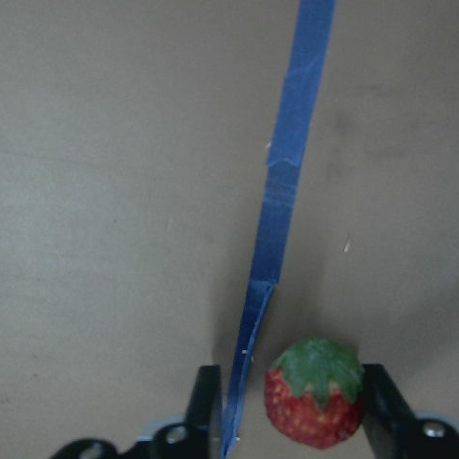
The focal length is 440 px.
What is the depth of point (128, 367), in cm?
15.7
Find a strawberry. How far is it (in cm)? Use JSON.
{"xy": [314, 386], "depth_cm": 13.3}
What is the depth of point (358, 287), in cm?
15.0
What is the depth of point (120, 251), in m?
0.14
